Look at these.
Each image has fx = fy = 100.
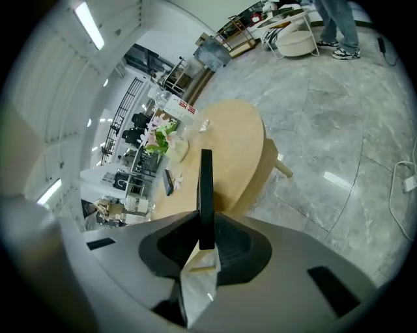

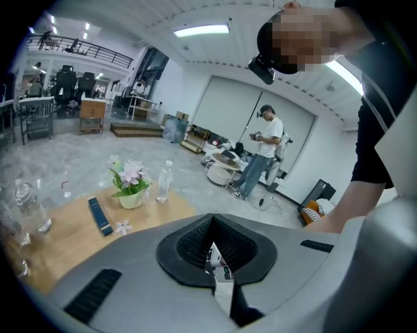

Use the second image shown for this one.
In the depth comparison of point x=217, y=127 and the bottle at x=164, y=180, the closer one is the bottle at x=164, y=180.
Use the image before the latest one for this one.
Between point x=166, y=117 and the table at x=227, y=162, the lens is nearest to the table at x=227, y=162.
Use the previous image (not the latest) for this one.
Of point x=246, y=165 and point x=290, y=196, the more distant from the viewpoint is point x=290, y=196.
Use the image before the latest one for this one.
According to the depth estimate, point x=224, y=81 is 150.0 centimeters from the camera.
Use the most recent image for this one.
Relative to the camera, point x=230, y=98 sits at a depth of 268.9 centimeters.
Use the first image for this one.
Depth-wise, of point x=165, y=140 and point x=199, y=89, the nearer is point x=165, y=140.
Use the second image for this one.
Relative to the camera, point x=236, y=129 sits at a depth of 287.2 centimeters.
